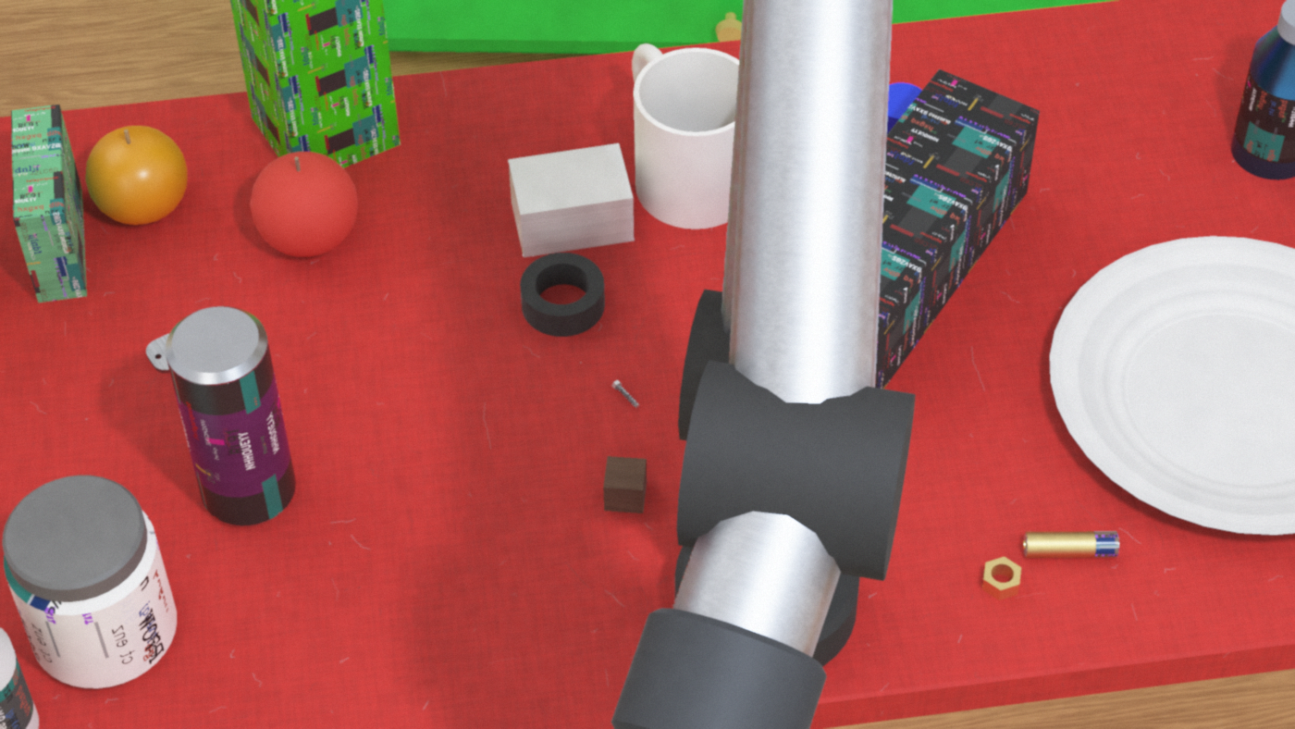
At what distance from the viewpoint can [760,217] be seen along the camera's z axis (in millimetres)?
973

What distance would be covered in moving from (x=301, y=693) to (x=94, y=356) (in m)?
0.271

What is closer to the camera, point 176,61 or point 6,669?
point 6,669

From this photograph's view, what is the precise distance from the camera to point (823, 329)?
3.150 ft

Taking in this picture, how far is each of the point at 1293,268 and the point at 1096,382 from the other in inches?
5.83

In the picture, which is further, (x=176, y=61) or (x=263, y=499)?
(x=176, y=61)

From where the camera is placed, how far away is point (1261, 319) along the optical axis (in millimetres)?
1477

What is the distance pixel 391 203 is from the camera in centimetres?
154.9

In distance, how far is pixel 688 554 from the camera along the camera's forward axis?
4.390ft

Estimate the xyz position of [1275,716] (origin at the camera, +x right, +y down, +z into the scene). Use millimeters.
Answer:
(536, 301, 2148)

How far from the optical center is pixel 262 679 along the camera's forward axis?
4.372 ft

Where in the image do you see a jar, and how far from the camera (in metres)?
(89, 581), 1.259 metres

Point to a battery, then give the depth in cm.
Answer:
[1070, 544], 136.6 cm

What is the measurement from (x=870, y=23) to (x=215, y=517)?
0.569 m

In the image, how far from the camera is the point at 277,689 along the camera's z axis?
1328 mm

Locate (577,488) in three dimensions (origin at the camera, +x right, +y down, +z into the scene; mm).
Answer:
(-39, 69, 1410)

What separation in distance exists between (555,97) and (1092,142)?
13.42 inches

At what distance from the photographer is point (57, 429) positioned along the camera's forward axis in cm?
144.0

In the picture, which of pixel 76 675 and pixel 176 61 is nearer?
pixel 76 675
